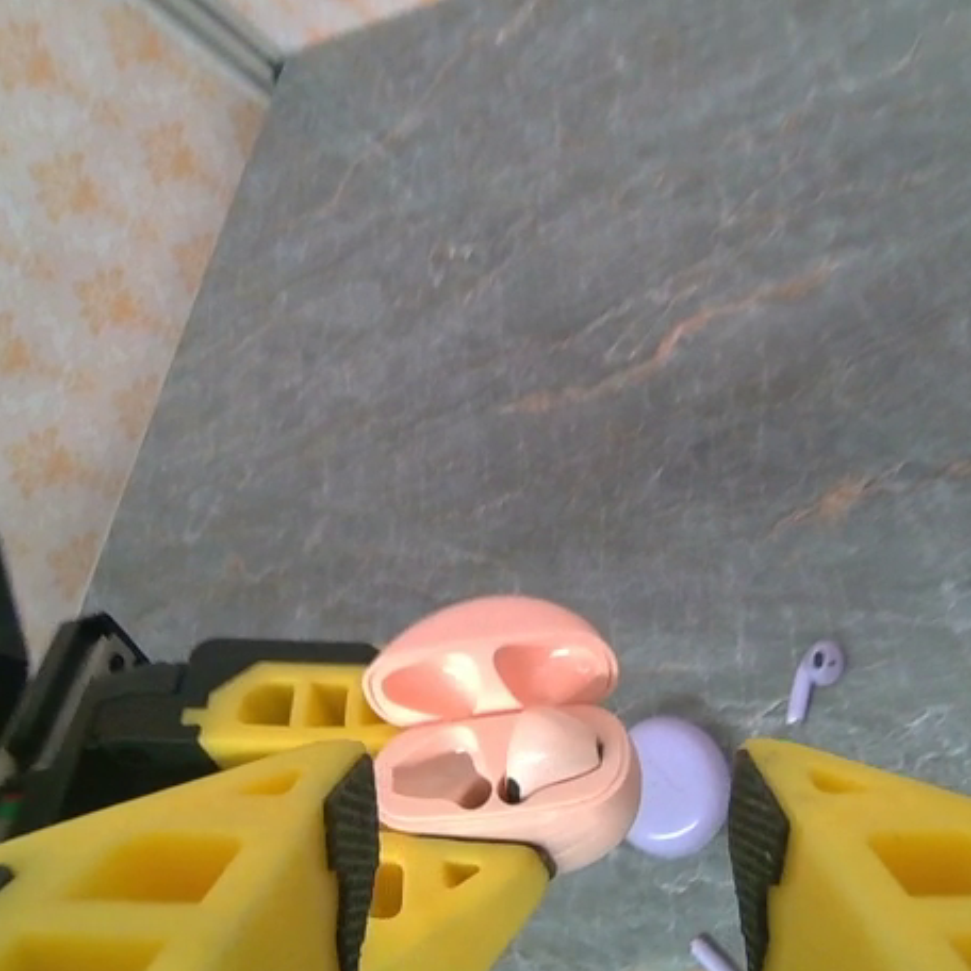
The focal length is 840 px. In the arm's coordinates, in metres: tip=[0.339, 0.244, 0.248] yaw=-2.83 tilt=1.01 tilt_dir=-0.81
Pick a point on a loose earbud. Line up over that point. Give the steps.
Loose earbud: pixel (816, 673)
Going straight down, the gripper lands at: (962, 810)
Gap right in the image ≈ -0.037 m
Gap up in the image ≈ 0.046 m
Image right, in the arm's axes = (cos(yaw), sin(yaw)) = (cos(-2.83), sin(-2.83)) = (-0.952, -0.307)
Image up, in the arm's axes = (-sin(yaw), cos(yaw)) = (0.307, -0.952)
Move = gap right * image right + gap up * image up = -0.037 * (-0.952, -0.307) + 0.046 * (0.307, -0.952) = (0.049, -0.032) m
New position = tip + move = (0.339, 0.244) + (0.049, -0.032) = (0.388, 0.212) m
Distance to move = sqrt(0.049^2 + (-0.032)^2) = 0.059 m
Lined up before moving (within 0.02 m)? 0.059 >= 0.02, so no
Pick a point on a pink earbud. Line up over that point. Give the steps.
Pink earbud: pixel (537, 759)
Going straight down, the gripper lands at: (962, 810)
Gap right in the image ≈ -0.030 m
Gap up in the image ≈ 0.007 m
Image right, in the arm's axes = (cos(yaw), sin(yaw)) = (cos(-2.83), sin(-2.83)) = (-0.952, -0.307)
Image up, in the arm's axes = (-sin(yaw), cos(yaw)) = (0.307, -0.952)
Move = gap right * image right + gap up * image up = -0.030 * (-0.952, -0.307) + 0.007 * (0.307, -0.952) = (0.031, 0.003) m
New position = tip + move = (0.339, 0.244) + (0.031, 0.003) = (0.370, 0.247) m
Distance to move = sqrt(0.031^2 + 0.003^2) = 0.031 m
Lined up before moving (within 0.02 m)? 0.031 >= 0.02, so no
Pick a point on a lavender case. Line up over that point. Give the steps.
Lavender case: pixel (680, 786)
Going straight down, the gripper lands at: (962, 810)
Gap right in the image ≈ -0.089 m
Gap up in the image ≈ 0.010 m
Image right, in the arm's axes = (cos(yaw), sin(yaw)) = (cos(-2.83), sin(-2.83)) = (-0.952, -0.307)
Image up, in the arm's axes = (-sin(yaw), cos(yaw)) = (0.307, -0.952)
Move = gap right * image right + gap up * image up = -0.089 * (-0.952, -0.307) + 0.010 * (0.307, -0.952) = (0.088, 0.018) m
New position = tip + move = (0.339, 0.244) + (0.088, 0.018) = (0.427, 0.262) m
Distance to move = sqrt(0.088^2 + 0.018^2) = 0.090 m
Lined up before moving (within 0.02 m)? 0.090 >= 0.02, so no
